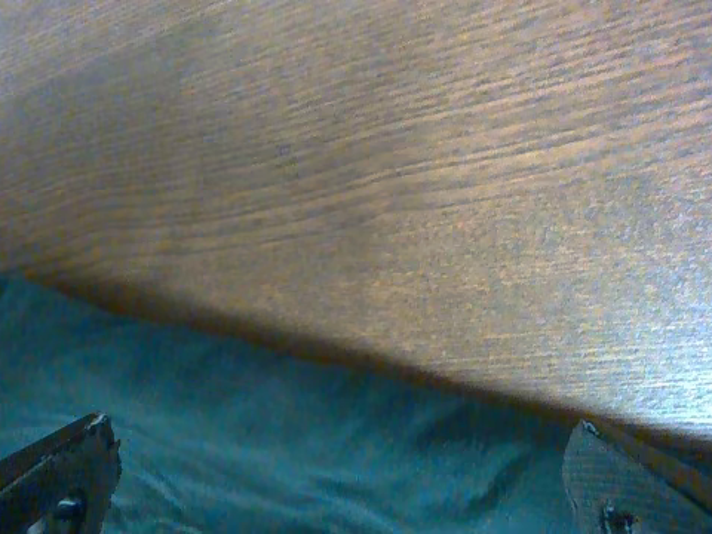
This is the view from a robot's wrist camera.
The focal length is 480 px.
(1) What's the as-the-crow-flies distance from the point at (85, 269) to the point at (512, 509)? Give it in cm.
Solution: roughly 23.4 centimeters
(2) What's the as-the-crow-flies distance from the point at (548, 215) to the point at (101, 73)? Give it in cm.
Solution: roughly 22.5 centimeters
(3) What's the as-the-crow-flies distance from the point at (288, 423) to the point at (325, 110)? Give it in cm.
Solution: roughly 13.4 centimeters
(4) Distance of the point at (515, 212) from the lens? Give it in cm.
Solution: 18.1 centimeters.
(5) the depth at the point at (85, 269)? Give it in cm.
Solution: 25.3 centimeters, roughly.
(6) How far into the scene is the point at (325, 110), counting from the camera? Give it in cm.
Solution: 20.3 centimeters, roughly.
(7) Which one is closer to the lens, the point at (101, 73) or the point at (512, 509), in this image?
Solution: The point at (512, 509) sits closer.
